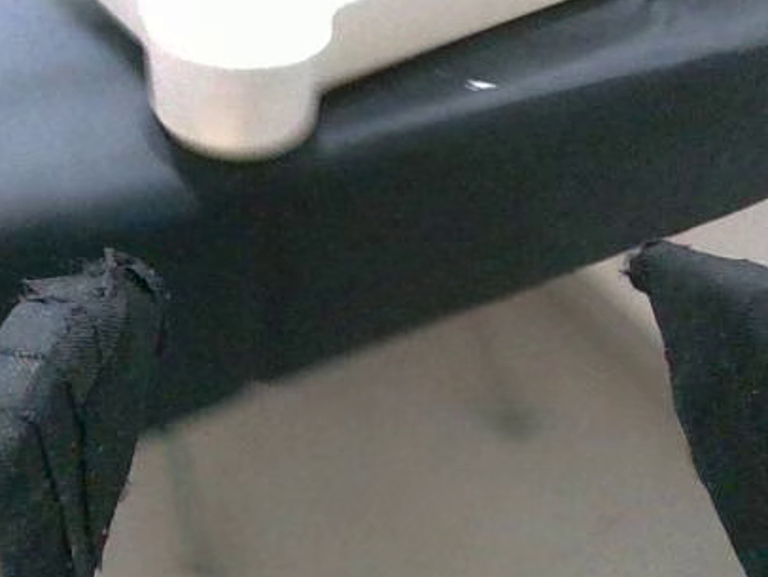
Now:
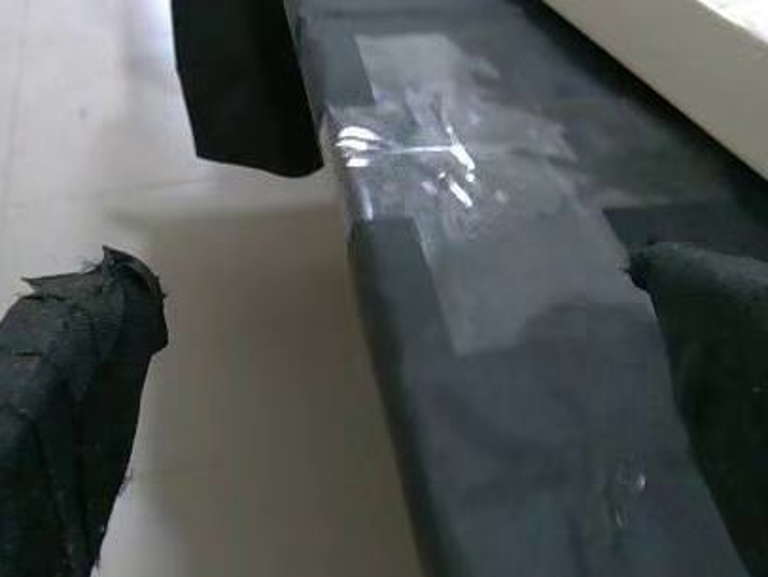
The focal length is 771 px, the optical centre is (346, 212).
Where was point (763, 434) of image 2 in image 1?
on the gripper
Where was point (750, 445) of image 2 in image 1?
on the gripper
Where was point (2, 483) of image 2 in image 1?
on the gripper
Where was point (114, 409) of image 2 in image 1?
on the gripper
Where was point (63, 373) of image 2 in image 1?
on the gripper
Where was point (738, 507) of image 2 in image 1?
on the gripper
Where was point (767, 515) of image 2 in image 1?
on the gripper
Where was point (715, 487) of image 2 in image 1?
on the gripper
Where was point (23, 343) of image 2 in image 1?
on the gripper
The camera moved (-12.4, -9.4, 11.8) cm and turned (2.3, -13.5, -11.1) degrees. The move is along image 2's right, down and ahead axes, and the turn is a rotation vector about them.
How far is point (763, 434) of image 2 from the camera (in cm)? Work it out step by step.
Same point in image 1: it moves with the camera, so can't triangulate
Depth ~ 7.7 cm
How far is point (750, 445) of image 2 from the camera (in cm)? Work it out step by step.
Same point in image 1: it moves with the camera, so can't triangulate
Depth ~ 7.9 cm
